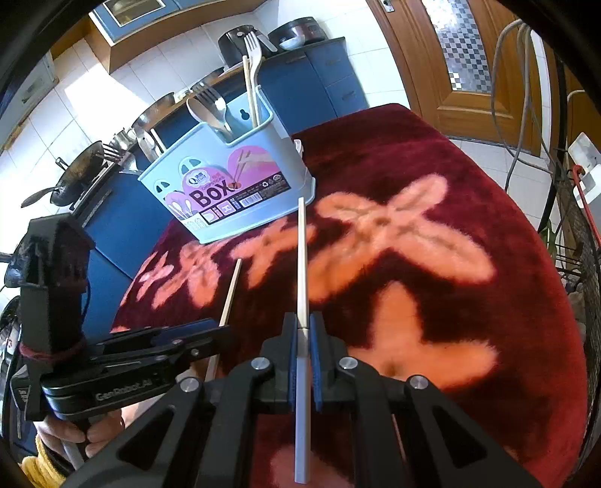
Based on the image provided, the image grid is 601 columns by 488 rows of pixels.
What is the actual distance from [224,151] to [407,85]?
1406 mm

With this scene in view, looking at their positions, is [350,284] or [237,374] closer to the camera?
[237,374]

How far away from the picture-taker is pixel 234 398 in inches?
2.38

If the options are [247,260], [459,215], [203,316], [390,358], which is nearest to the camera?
[390,358]

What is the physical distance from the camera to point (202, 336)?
0.468 ft

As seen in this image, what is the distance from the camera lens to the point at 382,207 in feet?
0.644

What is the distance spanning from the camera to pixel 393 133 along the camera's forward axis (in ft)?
0.922

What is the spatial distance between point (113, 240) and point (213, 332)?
67.0cm

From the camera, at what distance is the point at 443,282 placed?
0.399ft

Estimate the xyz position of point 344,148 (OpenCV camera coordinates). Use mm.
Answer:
(64, -166, 310)

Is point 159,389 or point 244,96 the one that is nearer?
point 159,389

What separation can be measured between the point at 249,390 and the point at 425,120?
160.7cm

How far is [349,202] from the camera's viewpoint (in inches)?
8.79

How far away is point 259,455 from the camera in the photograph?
10.2 centimetres

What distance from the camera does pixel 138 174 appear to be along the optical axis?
23.7 cm

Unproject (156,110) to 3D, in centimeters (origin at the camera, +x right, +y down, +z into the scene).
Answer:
(-54.2, -56.4, 59.5)

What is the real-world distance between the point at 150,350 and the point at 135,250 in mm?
682

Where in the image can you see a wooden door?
(469, 67)
